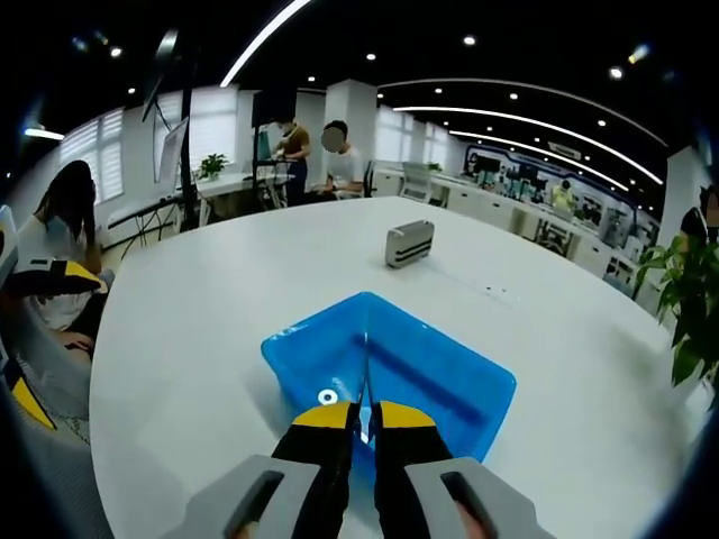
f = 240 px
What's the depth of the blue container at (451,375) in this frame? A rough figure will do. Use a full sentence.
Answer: The distance from the camera to the blue container at (451,375) comes out to 187mm.
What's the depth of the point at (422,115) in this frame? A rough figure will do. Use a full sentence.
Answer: The distance from the camera to the point at (422,115) comes out to 4781mm.
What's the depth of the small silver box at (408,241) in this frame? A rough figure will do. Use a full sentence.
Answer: The distance from the camera to the small silver box at (408,241) comes out to 391mm.
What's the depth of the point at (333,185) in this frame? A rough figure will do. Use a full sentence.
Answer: The distance from the camera to the point at (333,185) comes out to 1998mm.
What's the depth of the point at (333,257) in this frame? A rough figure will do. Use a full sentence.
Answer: The distance from the camera to the point at (333,257) comes out to 429mm.
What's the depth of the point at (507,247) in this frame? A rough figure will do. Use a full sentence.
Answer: The distance from the camera to the point at (507,247) comes out to 603mm.
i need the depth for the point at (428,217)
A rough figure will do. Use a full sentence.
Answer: In camera coordinates, the point at (428,217) has a depth of 778mm.
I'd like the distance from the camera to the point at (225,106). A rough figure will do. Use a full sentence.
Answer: Measured from the camera, the point at (225,106) is 2797mm away.
